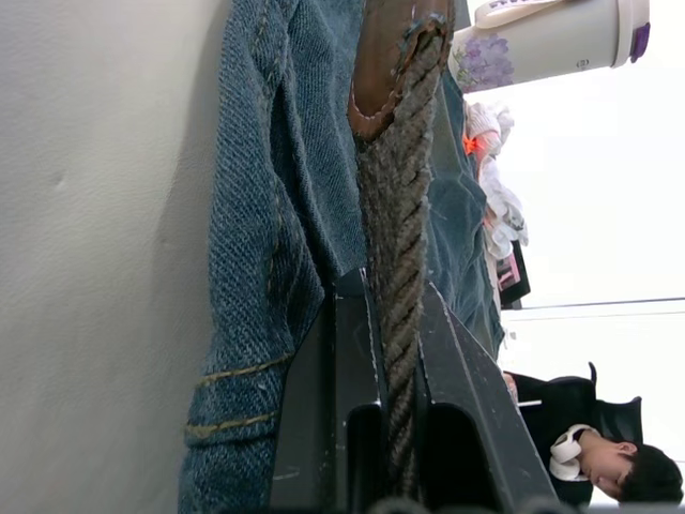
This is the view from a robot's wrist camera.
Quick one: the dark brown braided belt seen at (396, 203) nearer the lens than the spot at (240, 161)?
yes
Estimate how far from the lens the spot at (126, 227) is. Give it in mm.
about 77 mm
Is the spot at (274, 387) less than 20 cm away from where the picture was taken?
yes
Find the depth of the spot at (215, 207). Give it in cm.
about 8.1 cm
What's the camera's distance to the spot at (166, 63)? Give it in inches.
about 3.4 in
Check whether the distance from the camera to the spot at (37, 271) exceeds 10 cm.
no
